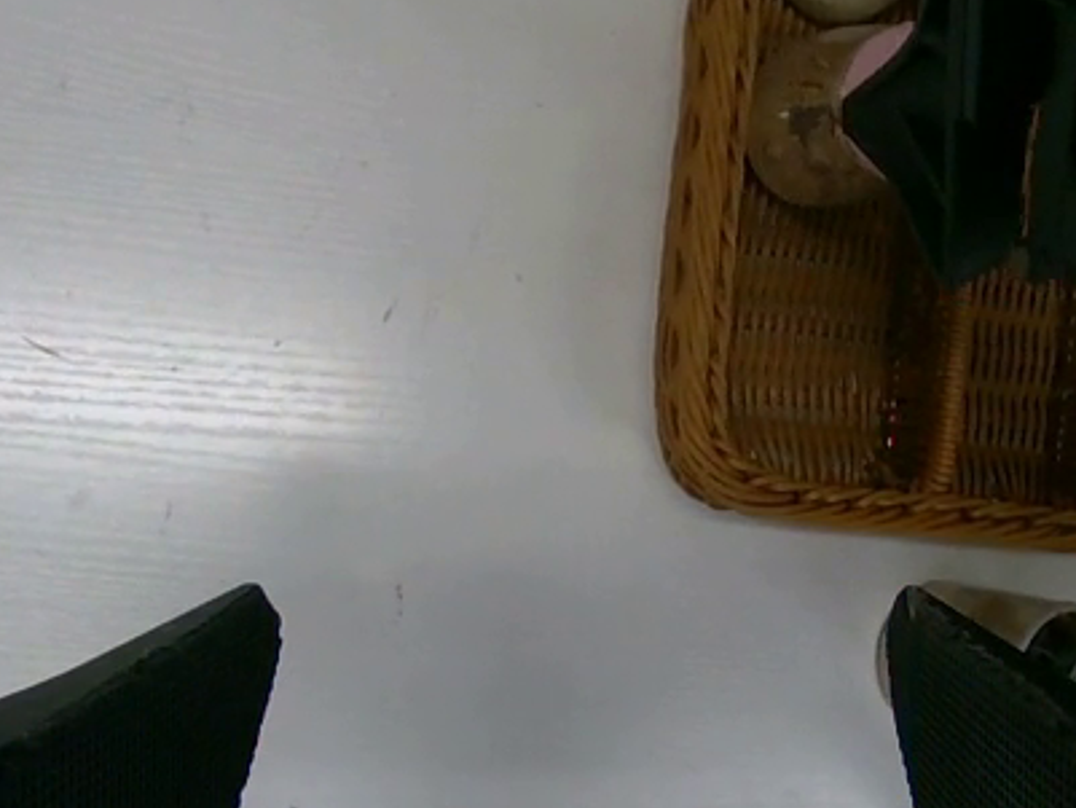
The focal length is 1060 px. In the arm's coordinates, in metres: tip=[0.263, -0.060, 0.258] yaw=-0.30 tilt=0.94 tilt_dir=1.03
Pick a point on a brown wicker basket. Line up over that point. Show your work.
Brown wicker basket: pixel (841, 358)
Going straight down, the gripper lands at: (397, 539)
Error right in the image: about 0.175 m
Error up in the image: about 0.073 m
Image right, in the arm's axes = (cos(yaw), sin(yaw)) = (cos(-0.30), sin(-0.30)) = (0.955, -0.296)
Image up, in the arm's axes = (-sin(yaw), cos(yaw)) = (0.296, 0.955)
Move = error right * image right + error up * image up = 0.175 * (0.955, -0.296) + 0.073 * (0.296, 0.955) = (0.189, 0.018) m
Goal = tip + move = (0.263, -0.060) + (0.189, 0.018) = (0.452, -0.042) m
Length of the move = sqrt(0.189^2 + 0.018^2) = 0.190 m
Lined up before moving (within 0.02 m)? 0.190 >= 0.02, so no
